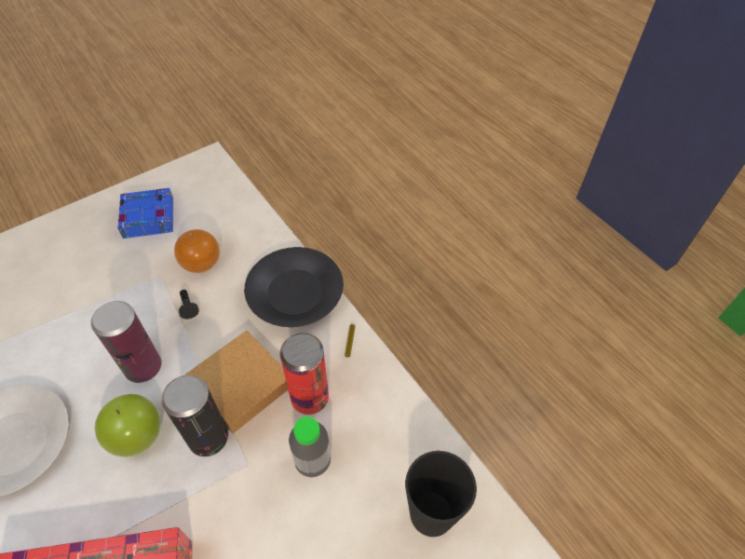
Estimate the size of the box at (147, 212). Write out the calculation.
Real span: about 8.7 cm
Opposite edges: (118, 216), (172, 209)
Span in the image = sqrt((172 - 118)^2 + (216 - 209)^2) = 54 px
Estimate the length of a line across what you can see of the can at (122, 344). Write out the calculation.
Real span: about 5.1 cm
Opposite edges: (109, 353), (144, 330)
Span in the image = sqrt((144 - 109)^2 + (353 - 330)^2) = 42 px
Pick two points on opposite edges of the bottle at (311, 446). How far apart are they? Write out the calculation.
Real span: about 4.5 cm
Opposite edges: (290, 449), (328, 444)
Span in the image = sqrt((328 - 290)^2 + (449 - 444)^2) = 38 px
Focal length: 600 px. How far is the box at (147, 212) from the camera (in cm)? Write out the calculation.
Distance from the camera = focal length * real span / span in the image = 600 * 8.7 / 54 = 96.7 cm
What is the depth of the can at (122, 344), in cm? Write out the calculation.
Distance from the camera = focal length * real span / span in the image = 600 * 5.1 / 42 = 72.9 cm
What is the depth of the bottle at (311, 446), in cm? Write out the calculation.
Distance from the camera = focal length * real span / span in the image = 600 * 4.5 / 38 = 71.1 cm
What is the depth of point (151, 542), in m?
0.66
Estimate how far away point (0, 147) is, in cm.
207.4
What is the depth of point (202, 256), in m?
0.92
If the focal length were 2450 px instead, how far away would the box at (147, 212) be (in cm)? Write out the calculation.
Distance from the camera = focal length * real span / span in the image = 2450 * 8.7 / 54 = 394.7 cm
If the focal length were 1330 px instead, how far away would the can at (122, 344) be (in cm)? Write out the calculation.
Distance from the camera = focal length * real span / span in the image = 1330 * 5.1 / 42 = 161.5 cm
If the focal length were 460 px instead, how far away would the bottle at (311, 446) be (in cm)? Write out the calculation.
Distance from the camera = focal length * real span / span in the image = 460 * 4.5 / 38 = 54.5 cm
